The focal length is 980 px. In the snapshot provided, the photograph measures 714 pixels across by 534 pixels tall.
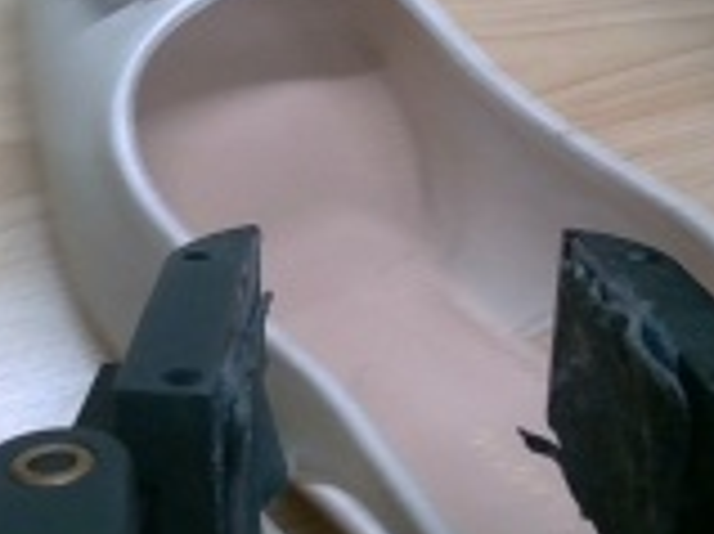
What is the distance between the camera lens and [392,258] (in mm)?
202

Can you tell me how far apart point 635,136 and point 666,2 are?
0.04 metres

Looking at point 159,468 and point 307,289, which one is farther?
point 307,289

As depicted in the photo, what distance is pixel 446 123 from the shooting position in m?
0.20

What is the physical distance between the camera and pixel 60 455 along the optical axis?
2.89 inches

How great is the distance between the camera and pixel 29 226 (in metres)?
0.18

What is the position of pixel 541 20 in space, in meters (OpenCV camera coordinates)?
(0.044, -0.059, 0.239)

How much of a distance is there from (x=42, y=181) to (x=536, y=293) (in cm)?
10.0

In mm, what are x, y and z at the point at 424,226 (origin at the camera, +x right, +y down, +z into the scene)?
(14, -8, 206)

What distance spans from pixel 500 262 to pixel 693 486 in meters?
0.12

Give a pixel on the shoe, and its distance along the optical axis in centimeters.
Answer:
(330, 181), 20.3 centimeters

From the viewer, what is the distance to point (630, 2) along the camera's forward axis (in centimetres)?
25.0

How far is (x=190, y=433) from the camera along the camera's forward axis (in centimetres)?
7.5

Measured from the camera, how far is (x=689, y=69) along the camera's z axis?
0.25m

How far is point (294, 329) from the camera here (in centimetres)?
19.0

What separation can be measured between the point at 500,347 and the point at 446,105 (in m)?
0.05
